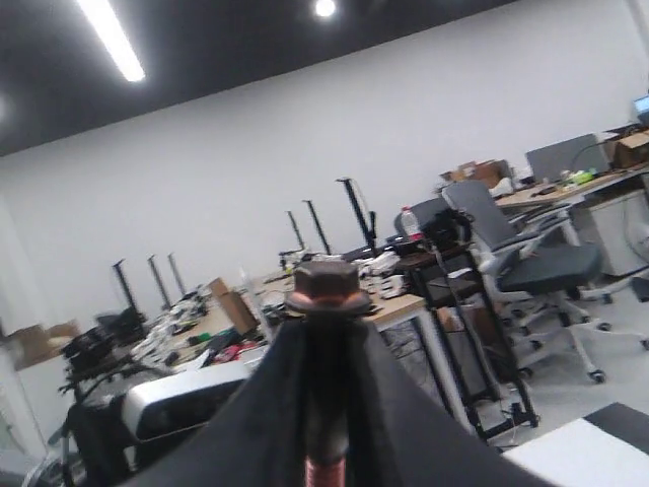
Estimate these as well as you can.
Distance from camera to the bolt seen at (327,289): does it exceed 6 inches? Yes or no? No.
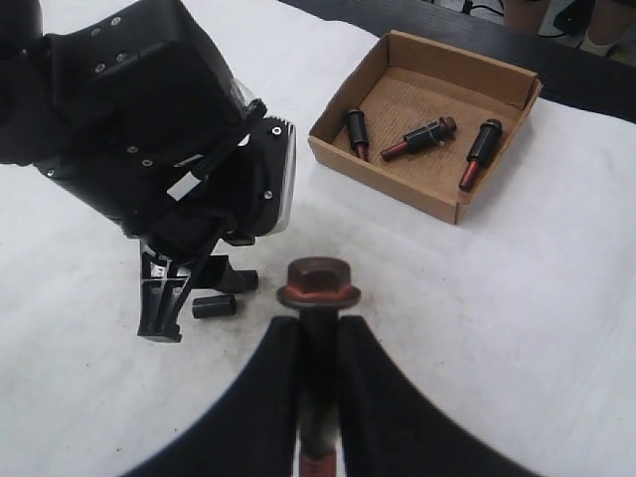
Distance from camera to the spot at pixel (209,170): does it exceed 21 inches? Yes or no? No.
